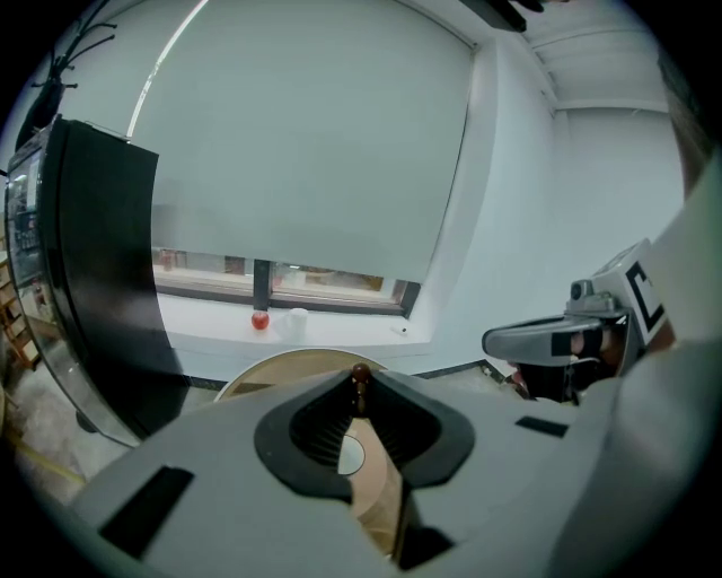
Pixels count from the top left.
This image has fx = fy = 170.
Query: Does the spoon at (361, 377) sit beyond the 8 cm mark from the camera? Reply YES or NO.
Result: YES
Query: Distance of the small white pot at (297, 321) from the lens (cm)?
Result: 71.0 cm
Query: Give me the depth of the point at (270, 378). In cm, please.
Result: 47.3 cm
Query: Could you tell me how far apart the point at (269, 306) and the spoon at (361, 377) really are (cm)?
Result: 89.3 cm
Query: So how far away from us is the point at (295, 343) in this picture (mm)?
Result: 677 mm
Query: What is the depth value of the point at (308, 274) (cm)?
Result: 102.3 cm
